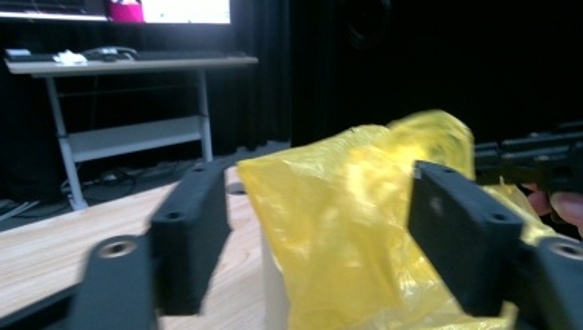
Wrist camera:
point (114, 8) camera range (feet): 5.2
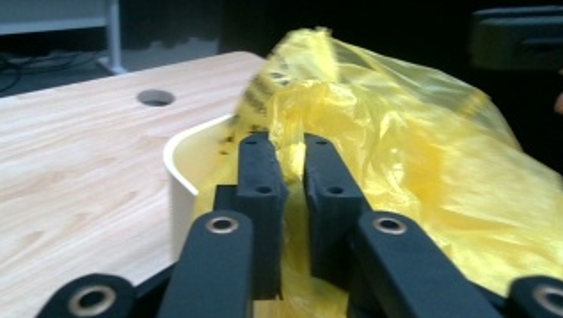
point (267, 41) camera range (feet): 5.1
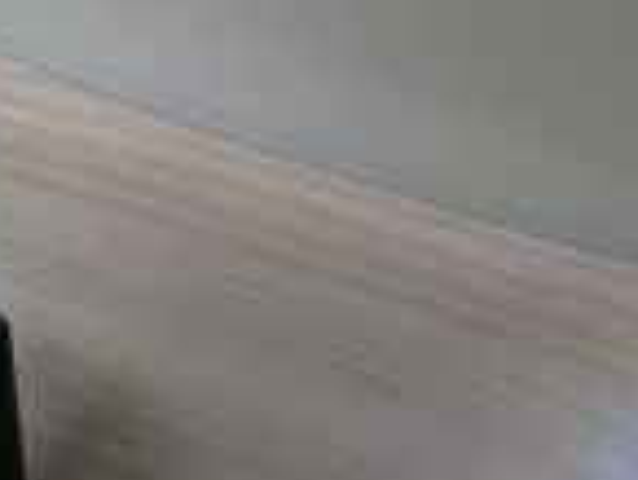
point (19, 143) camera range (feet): 0.4
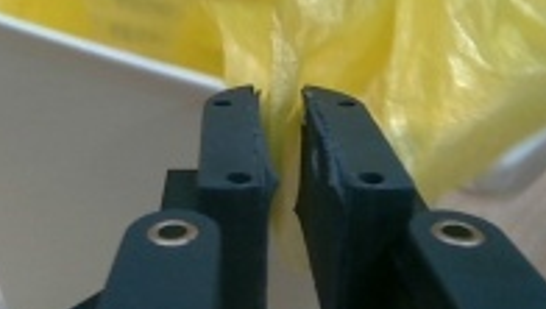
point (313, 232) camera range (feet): 0.3
